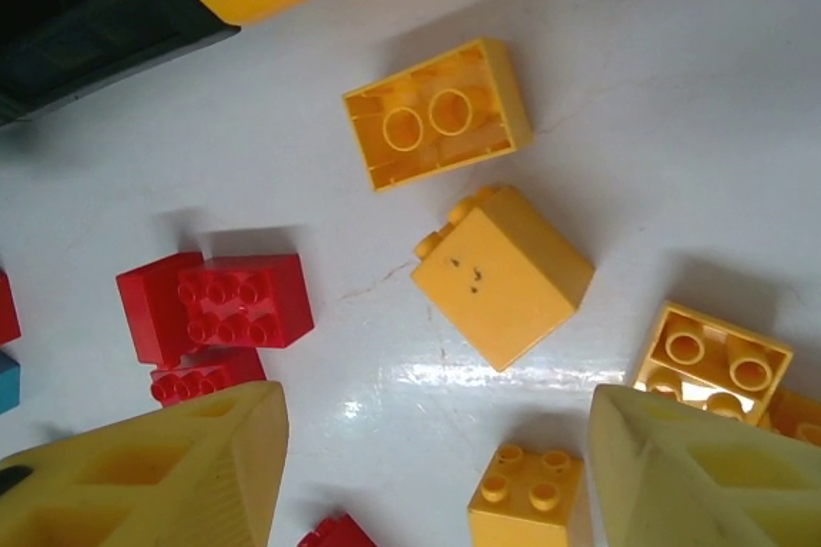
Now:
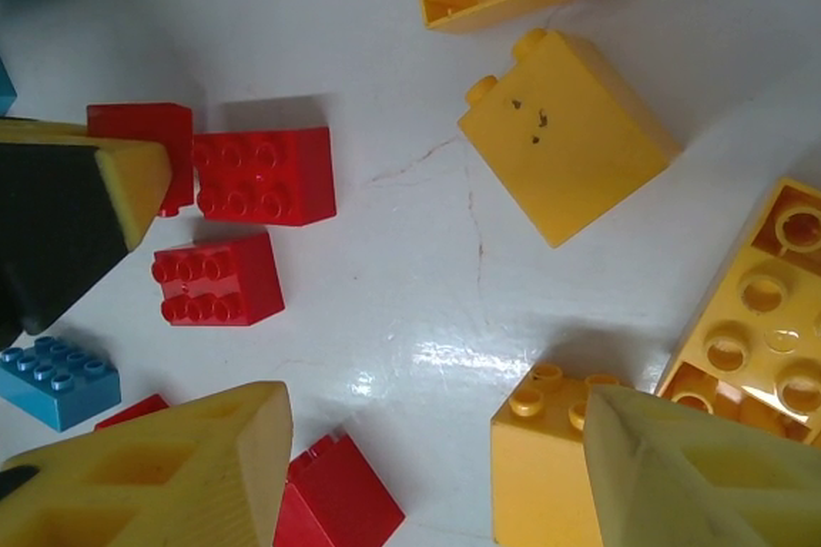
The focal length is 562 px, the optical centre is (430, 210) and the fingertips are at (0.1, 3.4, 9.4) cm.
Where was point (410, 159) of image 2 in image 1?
[374, 280]
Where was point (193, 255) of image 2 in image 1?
[189, 374]
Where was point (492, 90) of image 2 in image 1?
[435, 249]
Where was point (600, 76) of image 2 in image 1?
[519, 236]
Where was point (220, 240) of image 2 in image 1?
[213, 358]
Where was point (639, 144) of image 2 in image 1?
[553, 294]
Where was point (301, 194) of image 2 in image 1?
[283, 322]
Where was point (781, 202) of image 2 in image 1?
[668, 325]
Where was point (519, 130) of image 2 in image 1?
[460, 282]
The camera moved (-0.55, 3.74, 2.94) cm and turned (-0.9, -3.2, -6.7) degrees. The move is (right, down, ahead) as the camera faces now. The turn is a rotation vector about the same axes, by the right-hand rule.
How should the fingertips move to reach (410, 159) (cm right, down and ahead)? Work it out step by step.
Match in image 1: (374, 280)
Lens distortion: small
Without the rotation = (374, 280) rotated by (0.9, 3.2, 6.7) degrees = (398, 266)
Parallax in y = 266 - 159 = 107 px
Pixels from centre = 266 - 210 = 56 px
Depth = (focal length * move down - pixels from centre * move ahead) / parallax = (562 * 3.74 - 56 * 2.94) / 107 = (2101.88 - 164.64) / 107 = 1937.24 / 107 = 18.1 cm
Right of the camera = (x - centre x) * depth / focal length = (410 - 430) * 18.1 / 562 = -0.6 cm
Down from the camera = (y - centre y) * depth / focal length = (159 - 210) * 18.1 / 562 = -1.6 cm
From the fingertips = (right, down, depth) - fingertips = (-0.6, -1.6, 18.1) - (0.1, 3.4, 9.4) = (-0.7, -5.0, 8.7) cm
Between the fingers? no
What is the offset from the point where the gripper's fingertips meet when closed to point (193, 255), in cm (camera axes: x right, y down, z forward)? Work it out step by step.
Match in image 1: (189, 374)
Lens distortion: small
Without the rotation = (189, 374) rotated by (0.9, 3.2, 6.7) degrees = (210, 334)
Parallax in y = 334 - 255 = 79 px
Pixels from centre = 334 - 210 = 124 px
Depth = (focal length * move down - pixels from centre * move ahead) / parallax = (562 * 3.74 - 124 * 2.94) / 79 = (2101.88 - 364.56) / 79 = 1737.32 / 79 = 22.0 cm
Right of the camera = (x - centre x) * depth / focal length = (193 - 430) * 22.0 / 562 = -9.3 cm
Down from the camera = (y - centre y) * depth / focal length = (255 - 210) * 22.0 / 562 = 1.8 cm
From the fingertips = (right, down, depth) - fingertips = (-9.3, 1.8, 22.0) - (0.1, 3.4, 9.4) = (-9.4, -1.6, 12.6) cm
Between the fingers? no
